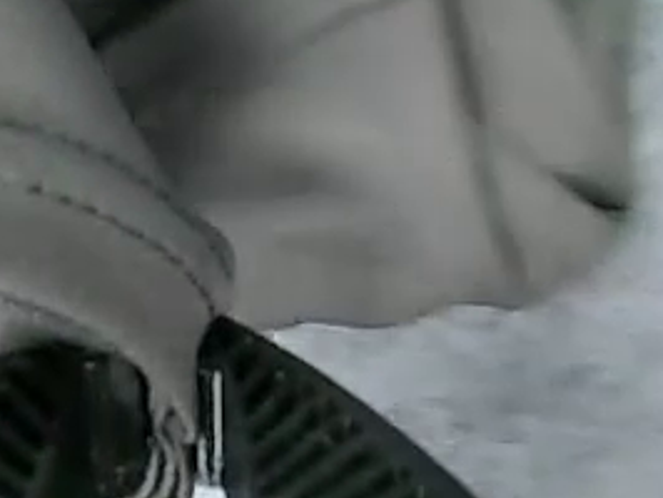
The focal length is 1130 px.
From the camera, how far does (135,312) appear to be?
119 millimetres

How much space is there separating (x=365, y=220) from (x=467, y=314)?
0.137ft

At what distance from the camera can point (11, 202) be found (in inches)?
4.45

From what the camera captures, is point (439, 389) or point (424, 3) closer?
point (424, 3)

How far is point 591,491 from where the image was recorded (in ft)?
0.869

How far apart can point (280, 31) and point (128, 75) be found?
2.9 cm

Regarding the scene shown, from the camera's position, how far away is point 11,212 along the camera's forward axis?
0.113 metres

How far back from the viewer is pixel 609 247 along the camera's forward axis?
234 mm

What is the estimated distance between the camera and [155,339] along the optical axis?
0.394 feet

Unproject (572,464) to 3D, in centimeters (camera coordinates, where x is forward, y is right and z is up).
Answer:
(26.1, 5.2, -4.7)

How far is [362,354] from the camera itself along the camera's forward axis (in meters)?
0.243

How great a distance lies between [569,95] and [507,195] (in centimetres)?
2.1

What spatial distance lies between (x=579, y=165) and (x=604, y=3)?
3.0 cm

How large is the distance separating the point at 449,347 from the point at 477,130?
5.6 cm

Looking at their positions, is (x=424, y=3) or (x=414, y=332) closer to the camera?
(x=424, y=3)

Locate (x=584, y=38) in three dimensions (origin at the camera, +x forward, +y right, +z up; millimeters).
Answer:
(209, 46, 38)

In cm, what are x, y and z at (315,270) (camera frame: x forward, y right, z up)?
(21.7, -0.3, -0.4)

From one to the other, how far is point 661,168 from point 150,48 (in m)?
0.105

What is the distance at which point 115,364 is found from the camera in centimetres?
12.2

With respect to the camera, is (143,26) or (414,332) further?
(414,332)

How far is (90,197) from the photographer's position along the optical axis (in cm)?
11.6
